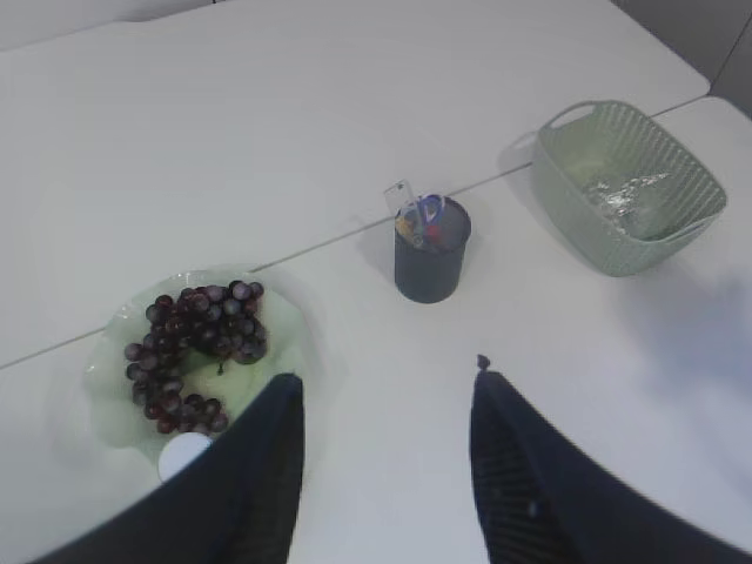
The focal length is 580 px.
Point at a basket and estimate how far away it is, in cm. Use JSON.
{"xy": [619, 187], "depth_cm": 73.5}
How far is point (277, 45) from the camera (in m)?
0.967
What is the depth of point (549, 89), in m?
0.893
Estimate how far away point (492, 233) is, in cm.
74.2
